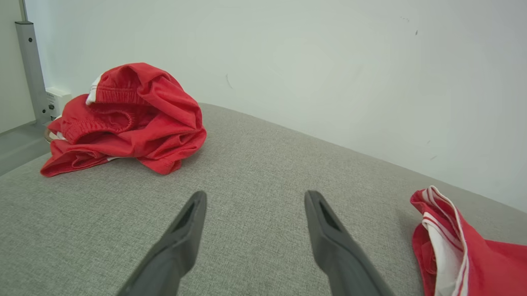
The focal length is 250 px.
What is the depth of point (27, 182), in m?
0.240
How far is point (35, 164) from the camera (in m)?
0.264
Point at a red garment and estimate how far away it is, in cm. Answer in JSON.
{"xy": [134, 119], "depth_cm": 27.9}
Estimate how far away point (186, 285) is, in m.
0.186
